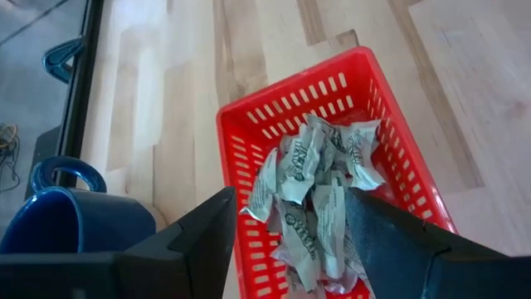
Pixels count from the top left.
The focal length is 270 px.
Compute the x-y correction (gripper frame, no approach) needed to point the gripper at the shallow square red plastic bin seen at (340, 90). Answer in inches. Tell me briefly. You'd move 1.6 in right and 1.2 in up.
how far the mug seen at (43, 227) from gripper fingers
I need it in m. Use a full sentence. The straight-line distance between the gripper tips and the mug seen at (43, 227) is 0.236 m.
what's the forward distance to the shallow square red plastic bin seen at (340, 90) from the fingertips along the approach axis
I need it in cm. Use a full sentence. The approach depth from the fingertips to the shallow square red plastic bin seen at (340, 90) is about 9.7 cm.
